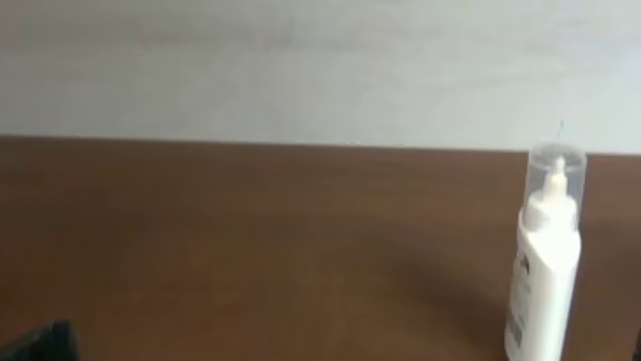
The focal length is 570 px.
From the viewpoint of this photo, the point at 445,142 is 64.3 centimetres away.
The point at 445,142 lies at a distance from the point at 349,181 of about 13.4 centimetres.
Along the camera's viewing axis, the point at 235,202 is 55.7 centimetres out.
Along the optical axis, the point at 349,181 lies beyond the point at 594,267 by 14.8 centimetres.
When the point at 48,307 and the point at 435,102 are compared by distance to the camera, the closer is the point at 48,307.
